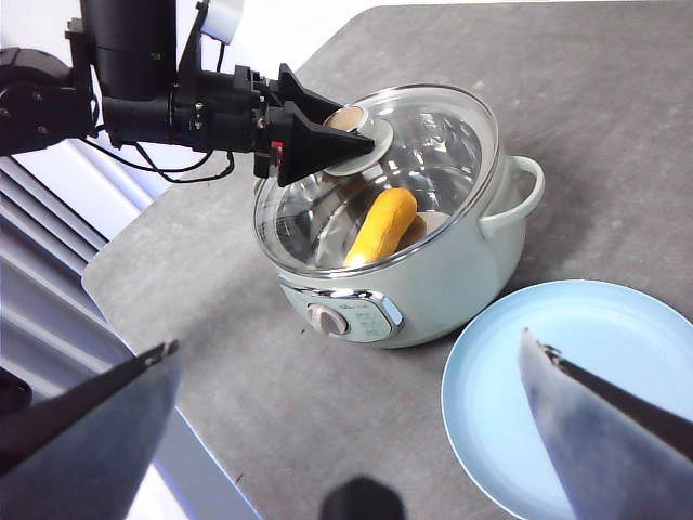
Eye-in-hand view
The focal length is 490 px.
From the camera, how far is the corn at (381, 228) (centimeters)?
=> ~45.5 cm
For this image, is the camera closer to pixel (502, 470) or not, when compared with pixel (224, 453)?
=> yes
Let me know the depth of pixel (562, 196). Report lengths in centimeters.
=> ~50.5 cm
